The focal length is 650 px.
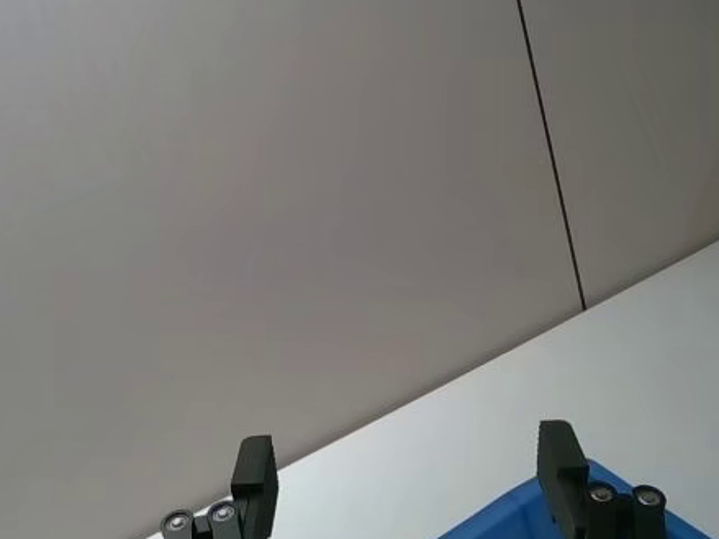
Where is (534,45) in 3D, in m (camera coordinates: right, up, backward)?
(0.166, 0.213, -0.598)

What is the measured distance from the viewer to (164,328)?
20.65 inches

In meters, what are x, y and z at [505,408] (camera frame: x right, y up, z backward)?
(0.128, -0.122, -0.573)

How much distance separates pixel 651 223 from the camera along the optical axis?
69.6cm

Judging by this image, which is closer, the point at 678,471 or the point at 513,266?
the point at 678,471

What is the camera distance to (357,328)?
0.590m

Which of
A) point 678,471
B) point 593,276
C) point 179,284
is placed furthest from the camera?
point 593,276

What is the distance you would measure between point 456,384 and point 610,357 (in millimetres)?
144

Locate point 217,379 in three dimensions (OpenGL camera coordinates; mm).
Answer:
(-120, -92, -550)

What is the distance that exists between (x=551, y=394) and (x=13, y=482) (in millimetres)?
442

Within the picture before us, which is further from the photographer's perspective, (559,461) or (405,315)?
(405,315)

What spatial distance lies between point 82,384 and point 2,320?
7.7 centimetres

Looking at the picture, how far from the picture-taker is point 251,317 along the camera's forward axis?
0.550 m

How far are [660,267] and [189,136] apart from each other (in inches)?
20.78

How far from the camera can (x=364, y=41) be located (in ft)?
1.758

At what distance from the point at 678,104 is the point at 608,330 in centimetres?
25.8

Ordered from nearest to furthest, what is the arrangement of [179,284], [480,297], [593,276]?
[179,284] < [480,297] < [593,276]

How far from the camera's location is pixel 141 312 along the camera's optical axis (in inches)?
20.24

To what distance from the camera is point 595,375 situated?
57.9cm

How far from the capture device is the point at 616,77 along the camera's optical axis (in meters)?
0.638

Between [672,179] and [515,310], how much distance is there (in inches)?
9.29

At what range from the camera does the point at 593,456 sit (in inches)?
19.35

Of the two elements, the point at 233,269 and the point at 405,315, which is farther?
the point at 405,315
